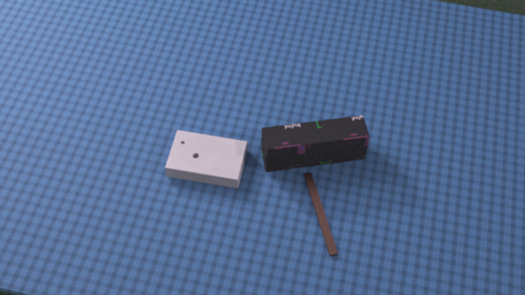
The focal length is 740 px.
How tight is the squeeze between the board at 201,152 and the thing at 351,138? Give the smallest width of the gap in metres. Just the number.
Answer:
0.015
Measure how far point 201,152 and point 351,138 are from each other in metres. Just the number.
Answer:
0.161
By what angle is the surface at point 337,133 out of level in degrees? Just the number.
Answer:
0
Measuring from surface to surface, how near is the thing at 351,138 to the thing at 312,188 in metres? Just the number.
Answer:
0.009
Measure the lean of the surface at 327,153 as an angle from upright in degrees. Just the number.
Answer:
0
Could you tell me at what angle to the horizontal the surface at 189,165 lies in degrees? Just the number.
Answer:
0
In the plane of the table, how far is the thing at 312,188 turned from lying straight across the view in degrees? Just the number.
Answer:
77
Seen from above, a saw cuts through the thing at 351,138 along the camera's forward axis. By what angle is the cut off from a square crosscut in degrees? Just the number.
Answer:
10
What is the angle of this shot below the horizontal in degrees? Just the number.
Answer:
54
